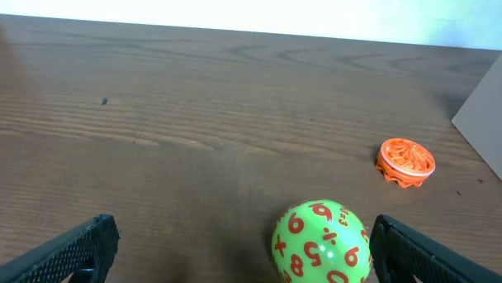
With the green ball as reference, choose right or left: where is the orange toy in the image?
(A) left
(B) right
B
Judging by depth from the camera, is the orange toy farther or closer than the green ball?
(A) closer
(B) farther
B
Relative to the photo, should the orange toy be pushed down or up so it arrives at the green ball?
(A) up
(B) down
B
